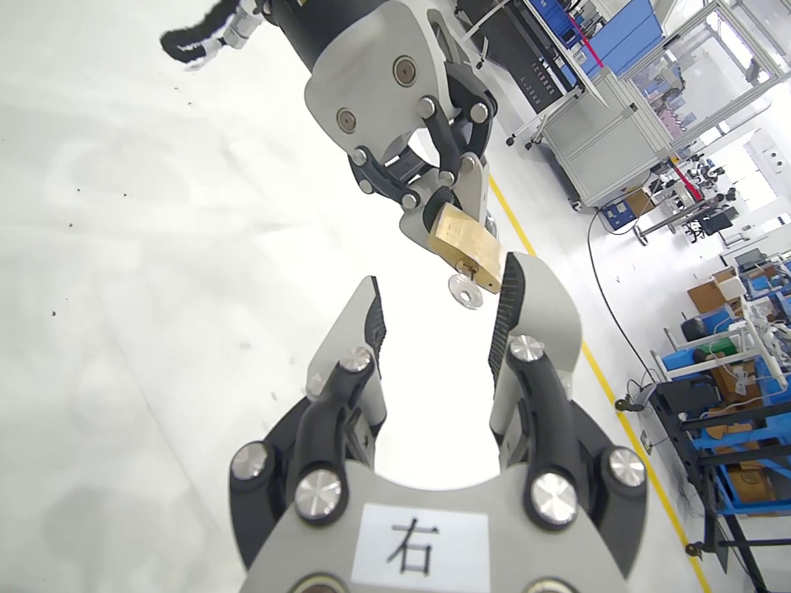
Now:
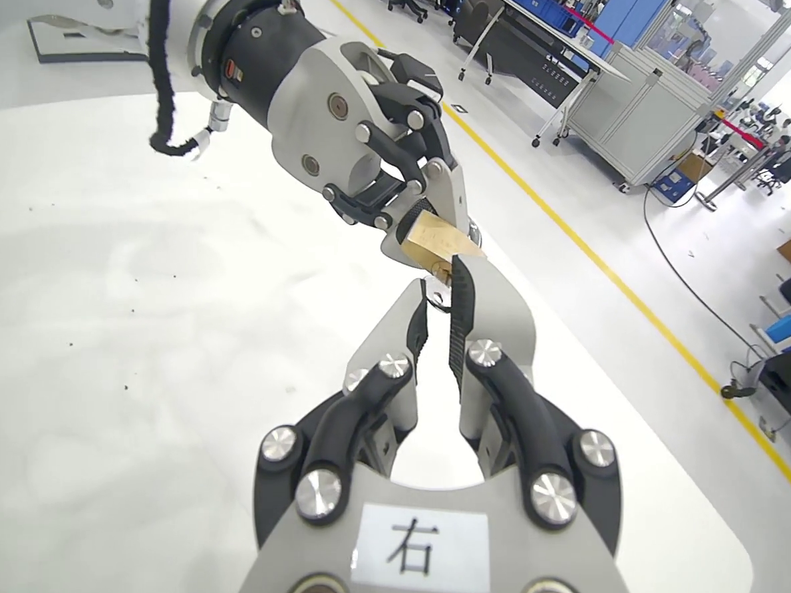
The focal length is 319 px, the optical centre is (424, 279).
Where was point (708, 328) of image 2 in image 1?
[616, 346]
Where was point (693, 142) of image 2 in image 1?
[645, 180]
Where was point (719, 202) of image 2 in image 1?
[651, 239]
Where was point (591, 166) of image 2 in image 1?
[553, 178]
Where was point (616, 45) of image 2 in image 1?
[604, 69]
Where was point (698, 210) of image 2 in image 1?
[633, 242]
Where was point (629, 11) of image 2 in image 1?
[622, 40]
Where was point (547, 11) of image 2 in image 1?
[552, 15]
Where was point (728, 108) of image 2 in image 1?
[682, 157]
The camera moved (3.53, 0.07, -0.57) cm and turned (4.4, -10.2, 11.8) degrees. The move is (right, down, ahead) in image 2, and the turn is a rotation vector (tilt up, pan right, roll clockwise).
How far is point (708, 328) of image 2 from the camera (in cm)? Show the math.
Same point in image 1: (616, 346)
Lens distortion: too large to triangulate
Estimated depth ~ 200.1 cm
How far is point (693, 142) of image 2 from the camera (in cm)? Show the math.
Same point in image 1: (645, 180)
Lens distortion: too large to triangulate
Estimated depth ~ 274.8 cm
